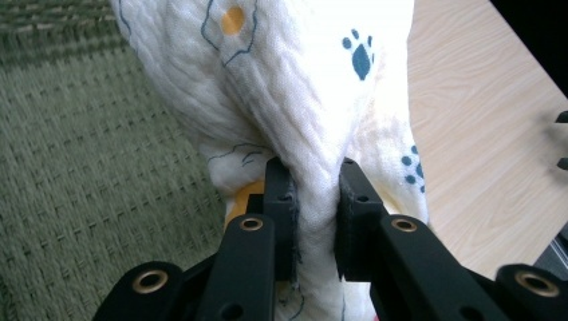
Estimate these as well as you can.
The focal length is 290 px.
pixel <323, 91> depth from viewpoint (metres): 0.083
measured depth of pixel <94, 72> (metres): 0.273
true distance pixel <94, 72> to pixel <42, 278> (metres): 0.181
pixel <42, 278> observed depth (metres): 0.209
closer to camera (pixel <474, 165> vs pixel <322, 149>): pixel <322, 149>
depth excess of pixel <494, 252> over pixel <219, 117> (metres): 0.263
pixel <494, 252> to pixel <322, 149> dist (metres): 0.391
